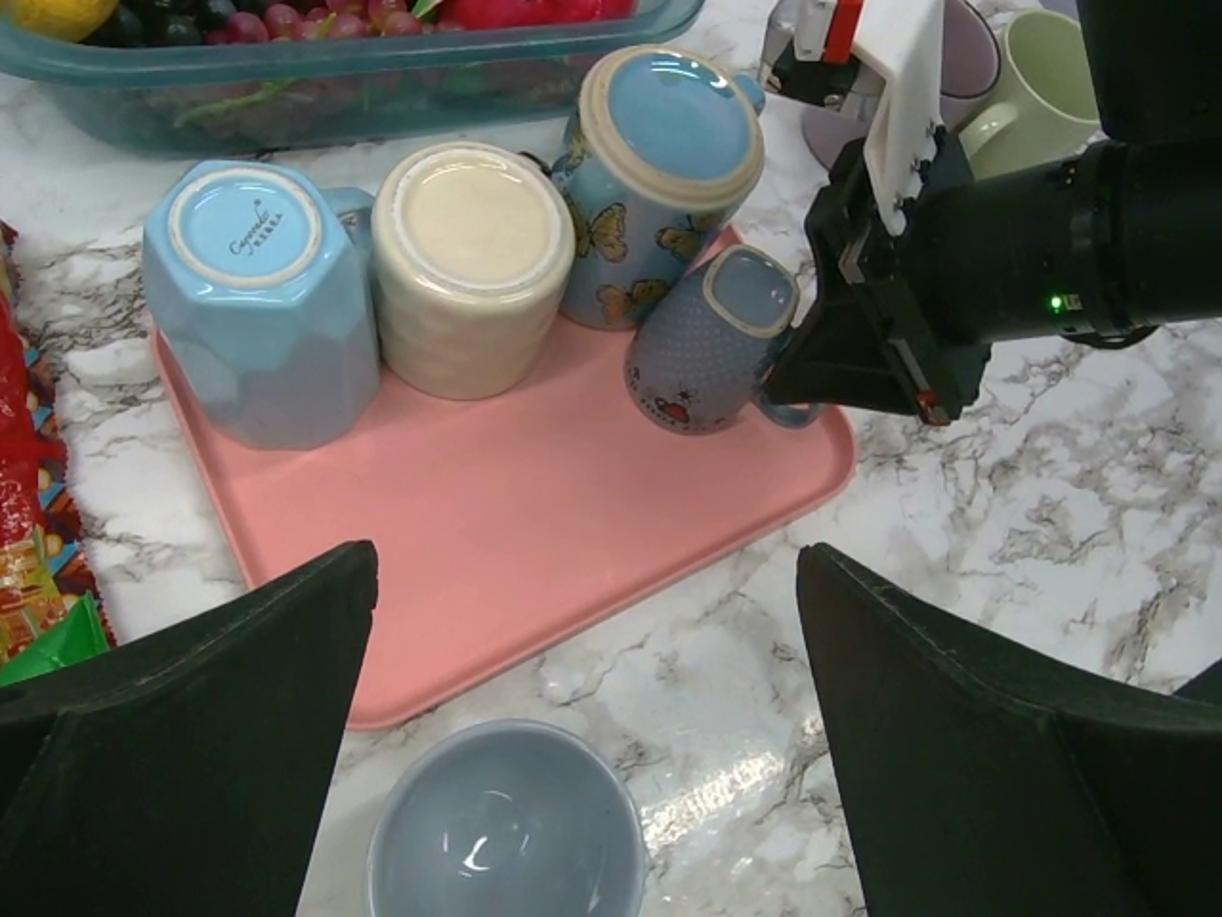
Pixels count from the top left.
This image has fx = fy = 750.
How far is the blue butterfly mug at (659,163) to the purple mug at (969,42)? Roughly is fine. Write numbers in words.
two hundred seventy-six millimetres

How long is the blue butterfly mug at (659,163) in actual size? Roughly is fine. Write numbers in words.
one hundred thirty-three millimetres

Let's figure out how wide the blue butterfly mug at (659,163) is. Roughly is fine. Write numbers in words.
seventy-seven millimetres

Does the purple mug at (969,42) or the blue butterfly mug at (659,163) sit farther from the camera?
the purple mug

